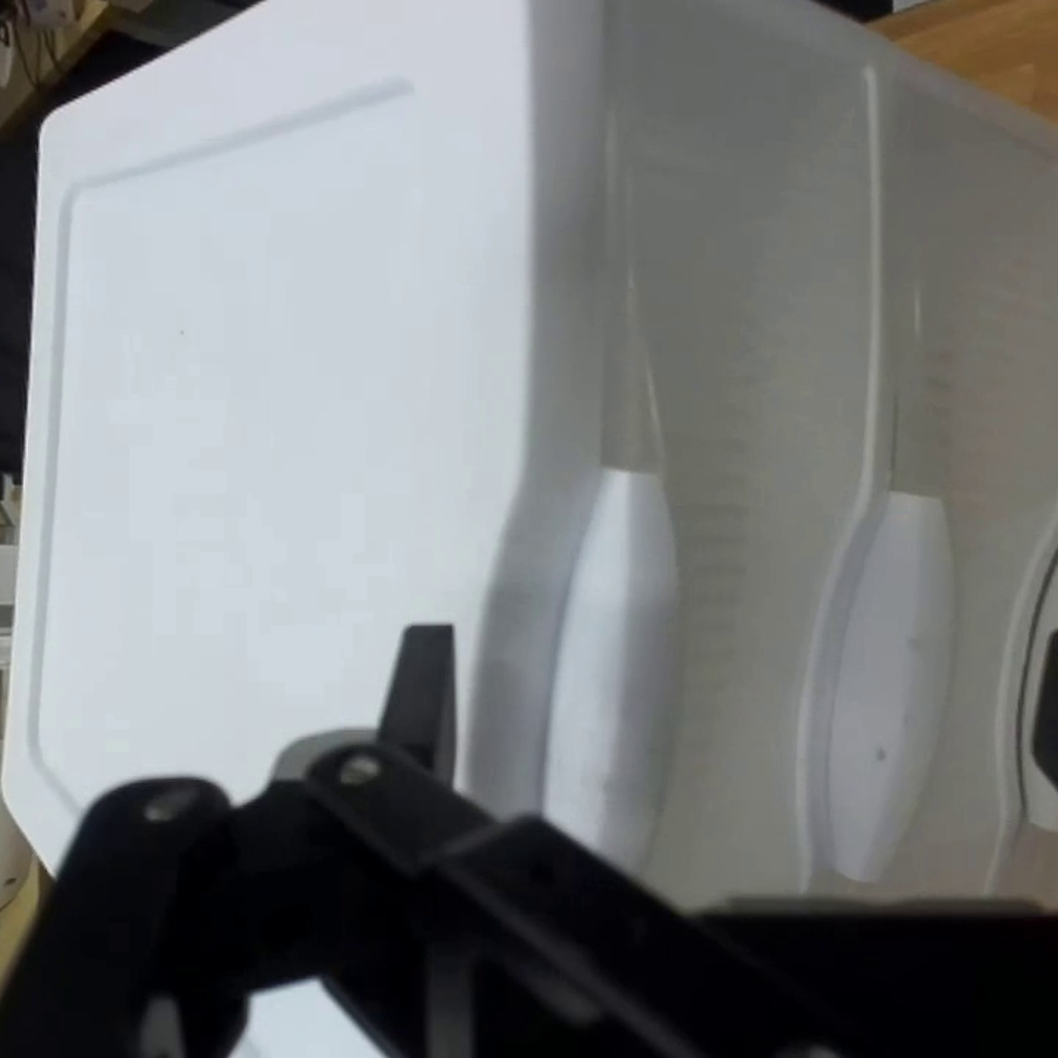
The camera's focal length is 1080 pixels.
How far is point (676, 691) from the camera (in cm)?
18.6
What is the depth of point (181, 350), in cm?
31.4
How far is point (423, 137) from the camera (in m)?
0.207
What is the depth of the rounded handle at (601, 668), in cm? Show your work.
True size ≈ 2.0 cm
Edges: (558, 664), (675, 675)
Size in pixels = sqrt((675 - 558)^2 + (675 - 664)^2) = 118 px
Distance = focal length * true size / size in pixels = 1080 * 2.0 / 118 = 18.3 cm
